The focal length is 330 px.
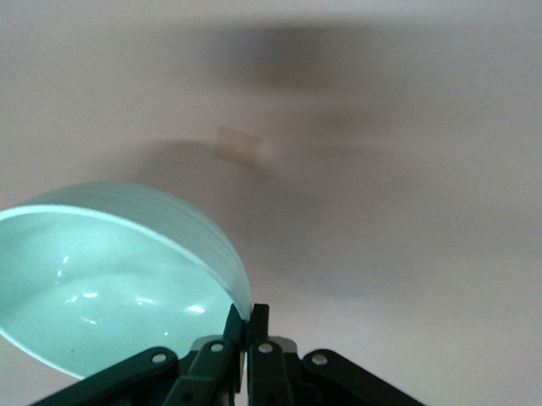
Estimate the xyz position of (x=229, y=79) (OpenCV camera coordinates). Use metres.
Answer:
(-0.027, -0.076, 0.199)

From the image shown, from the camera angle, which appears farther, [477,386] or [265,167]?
[477,386]

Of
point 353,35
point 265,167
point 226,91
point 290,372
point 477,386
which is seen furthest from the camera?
point 477,386

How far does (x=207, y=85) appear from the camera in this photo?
7.99 inches

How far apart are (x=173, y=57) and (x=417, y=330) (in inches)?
11.31

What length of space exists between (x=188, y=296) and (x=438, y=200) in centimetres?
17.2

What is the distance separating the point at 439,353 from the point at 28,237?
325mm

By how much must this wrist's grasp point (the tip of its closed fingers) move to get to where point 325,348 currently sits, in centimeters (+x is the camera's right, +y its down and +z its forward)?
(6.2, 8.1, 15.4)

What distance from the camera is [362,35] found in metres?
0.175

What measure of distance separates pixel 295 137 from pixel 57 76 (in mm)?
163

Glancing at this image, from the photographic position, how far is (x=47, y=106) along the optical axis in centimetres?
22.8

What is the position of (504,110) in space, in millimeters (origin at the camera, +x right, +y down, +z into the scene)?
(130, -53, 183)

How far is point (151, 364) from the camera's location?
0.348ft

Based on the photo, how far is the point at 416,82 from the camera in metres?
0.183

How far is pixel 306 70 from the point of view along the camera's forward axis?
0.189m

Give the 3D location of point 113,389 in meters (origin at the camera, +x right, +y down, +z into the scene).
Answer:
(-0.047, 0.054, 0.095)

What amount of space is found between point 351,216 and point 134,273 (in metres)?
0.148

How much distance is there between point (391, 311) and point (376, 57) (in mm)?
203

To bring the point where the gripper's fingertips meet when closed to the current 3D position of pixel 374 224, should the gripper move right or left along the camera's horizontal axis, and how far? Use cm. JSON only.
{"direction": "right", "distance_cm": 8.4}

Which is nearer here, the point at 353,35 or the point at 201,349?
the point at 201,349

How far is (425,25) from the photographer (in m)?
0.168

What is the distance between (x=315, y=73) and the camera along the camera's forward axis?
0.621ft

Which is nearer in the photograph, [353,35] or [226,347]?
[226,347]

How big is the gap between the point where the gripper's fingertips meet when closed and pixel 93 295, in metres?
0.090

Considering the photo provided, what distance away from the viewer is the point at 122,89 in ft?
0.698

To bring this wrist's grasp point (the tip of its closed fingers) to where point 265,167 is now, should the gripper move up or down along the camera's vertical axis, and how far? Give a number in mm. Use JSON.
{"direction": "up", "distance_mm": 85}

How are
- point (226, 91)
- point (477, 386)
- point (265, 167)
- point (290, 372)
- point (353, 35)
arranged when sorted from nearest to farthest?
point (290, 372)
point (353, 35)
point (226, 91)
point (265, 167)
point (477, 386)
